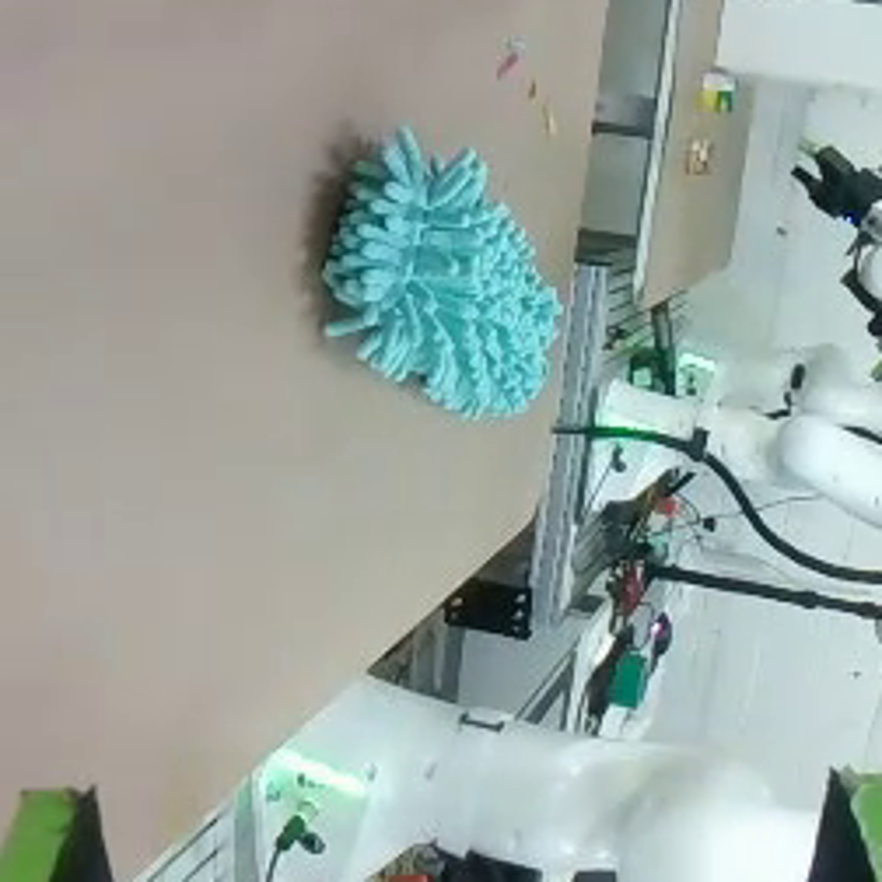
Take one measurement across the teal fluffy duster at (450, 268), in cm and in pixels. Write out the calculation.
True size ≈ 11.6 cm
Endpoints: (419, 375), (482, 161)
Size in the image = sqrt((482 - 419)^2 + (375 - 161)^2) = 223 px
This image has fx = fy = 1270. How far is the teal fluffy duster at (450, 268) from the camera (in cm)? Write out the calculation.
Depth = focal length * true size / size in the image = 1270 * 11.6 / 223 = 66.1 cm
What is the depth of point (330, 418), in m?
0.620
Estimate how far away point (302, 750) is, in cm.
95.7
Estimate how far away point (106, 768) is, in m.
0.472
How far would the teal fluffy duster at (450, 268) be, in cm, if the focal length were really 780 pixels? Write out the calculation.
Depth = focal length * true size / size in the image = 780 * 11.6 / 223 = 40.6 cm
